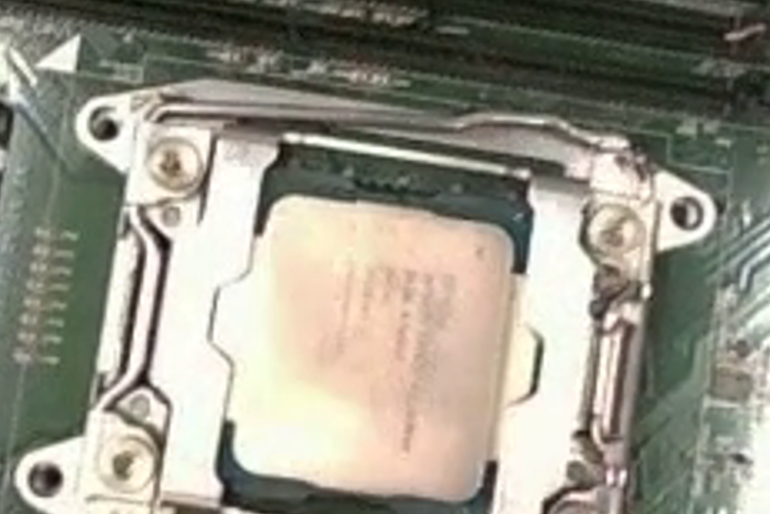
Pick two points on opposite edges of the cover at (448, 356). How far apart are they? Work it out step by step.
Physical size ≈ 8.4 cm
Edges: (101, 315), (640, 379)
Apparent size = √((640 − 101)² + (379 − 315)²) = 543 px
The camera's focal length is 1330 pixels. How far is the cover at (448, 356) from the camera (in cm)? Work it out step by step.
Distance = focal length × physical size / apparent size = 1330 × 8.4 / 543 = 20.6 cm
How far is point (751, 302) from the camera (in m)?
0.21
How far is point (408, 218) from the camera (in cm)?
20.3
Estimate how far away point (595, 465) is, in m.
0.20
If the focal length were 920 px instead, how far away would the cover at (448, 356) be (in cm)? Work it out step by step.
Distance = focal length × physical size / apparent size = 920 × 8.4 / 543 = 14.2 cm
